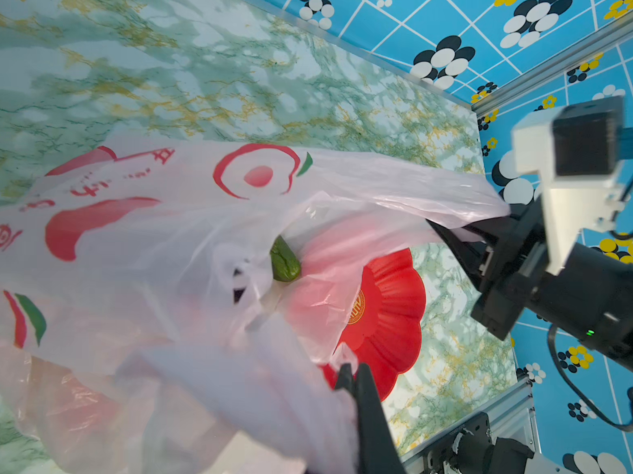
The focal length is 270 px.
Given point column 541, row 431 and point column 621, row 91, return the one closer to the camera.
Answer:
point column 621, row 91
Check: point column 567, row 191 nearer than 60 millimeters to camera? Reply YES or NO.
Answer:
NO
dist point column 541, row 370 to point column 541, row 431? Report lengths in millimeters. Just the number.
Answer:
145
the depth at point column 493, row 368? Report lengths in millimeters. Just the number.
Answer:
627
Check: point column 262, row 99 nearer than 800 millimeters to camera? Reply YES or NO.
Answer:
YES
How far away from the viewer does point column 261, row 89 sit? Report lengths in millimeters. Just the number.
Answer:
437
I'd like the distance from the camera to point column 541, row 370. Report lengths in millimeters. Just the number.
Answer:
661
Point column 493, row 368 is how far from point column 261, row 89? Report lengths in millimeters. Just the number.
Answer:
756
